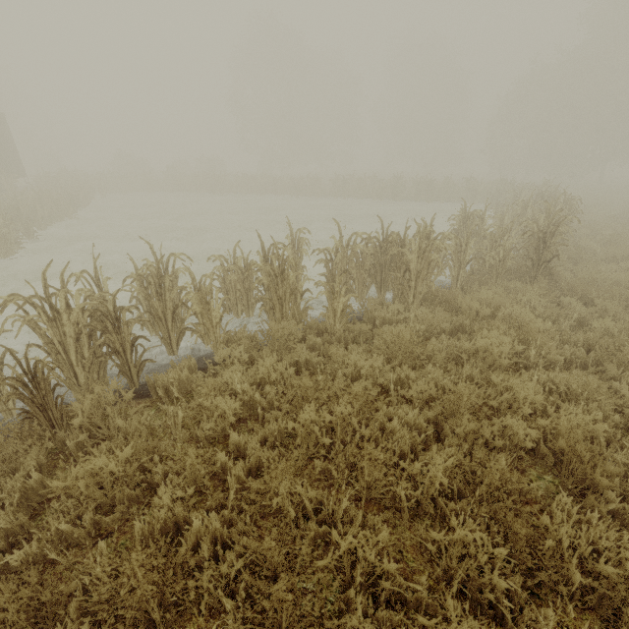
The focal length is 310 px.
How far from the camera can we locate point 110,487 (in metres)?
3.08

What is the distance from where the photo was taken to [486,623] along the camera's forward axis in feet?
7.82

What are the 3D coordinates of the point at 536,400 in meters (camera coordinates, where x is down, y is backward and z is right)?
(1.02, -3.73, 2.63)

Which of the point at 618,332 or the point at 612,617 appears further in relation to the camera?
the point at 618,332

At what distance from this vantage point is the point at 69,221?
18266mm

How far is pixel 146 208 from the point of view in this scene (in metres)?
22.6

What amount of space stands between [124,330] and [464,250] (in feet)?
23.9

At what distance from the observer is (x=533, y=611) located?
7.12 feet

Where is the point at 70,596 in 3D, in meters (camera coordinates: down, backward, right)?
(2.26, -2.52, -1.96)

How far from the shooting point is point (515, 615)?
227 cm

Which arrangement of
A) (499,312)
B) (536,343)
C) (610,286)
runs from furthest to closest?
1. (610,286)
2. (499,312)
3. (536,343)

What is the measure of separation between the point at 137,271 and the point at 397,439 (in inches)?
188

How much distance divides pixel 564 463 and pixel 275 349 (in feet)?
12.7

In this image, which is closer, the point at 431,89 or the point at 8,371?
the point at 8,371

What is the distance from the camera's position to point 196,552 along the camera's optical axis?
276 cm

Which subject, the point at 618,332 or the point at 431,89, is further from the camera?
the point at 431,89

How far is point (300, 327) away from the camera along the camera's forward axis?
547 cm

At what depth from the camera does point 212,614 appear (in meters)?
2.42

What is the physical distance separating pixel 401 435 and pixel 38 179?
96.5ft

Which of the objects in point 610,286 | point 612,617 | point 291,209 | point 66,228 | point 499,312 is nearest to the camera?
point 612,617
